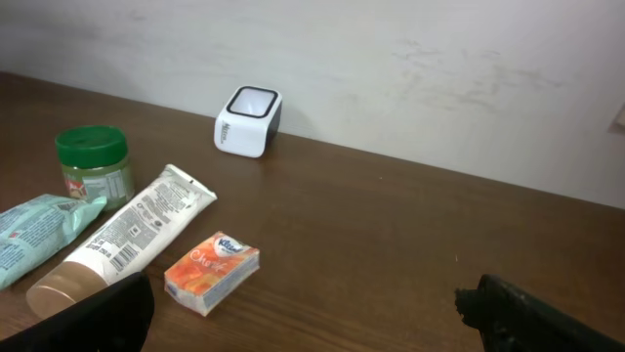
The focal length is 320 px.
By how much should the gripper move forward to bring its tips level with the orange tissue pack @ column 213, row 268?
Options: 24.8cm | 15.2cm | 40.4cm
15.2cm
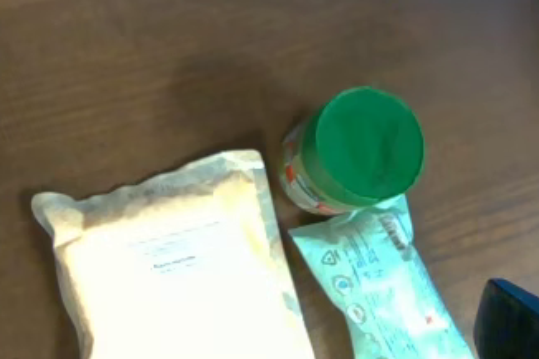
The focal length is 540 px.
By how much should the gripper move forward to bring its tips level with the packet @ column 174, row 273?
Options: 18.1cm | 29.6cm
18.1cm
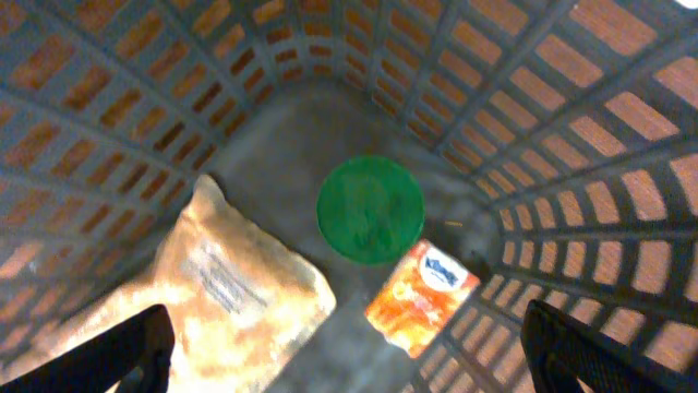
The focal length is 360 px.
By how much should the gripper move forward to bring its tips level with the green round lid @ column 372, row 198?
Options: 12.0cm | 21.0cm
12.0cm
